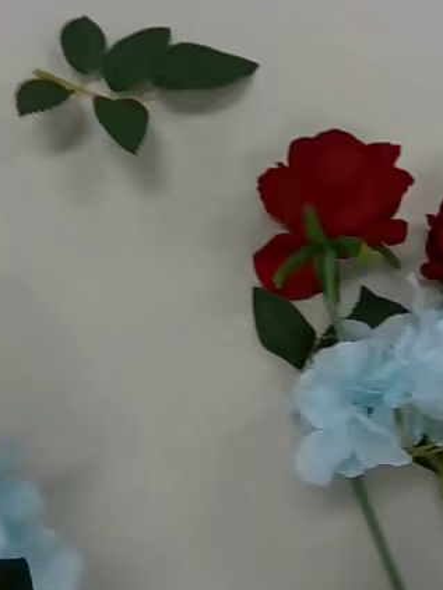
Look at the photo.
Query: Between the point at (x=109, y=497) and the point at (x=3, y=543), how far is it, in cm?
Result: 10.5 cm
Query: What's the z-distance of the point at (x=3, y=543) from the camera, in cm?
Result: 20.3 cm
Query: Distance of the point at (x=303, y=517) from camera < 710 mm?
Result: yep
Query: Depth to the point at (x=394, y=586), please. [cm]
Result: 31.5 cm
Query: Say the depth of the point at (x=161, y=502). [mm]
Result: 308 mm
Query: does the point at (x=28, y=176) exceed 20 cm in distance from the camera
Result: yep
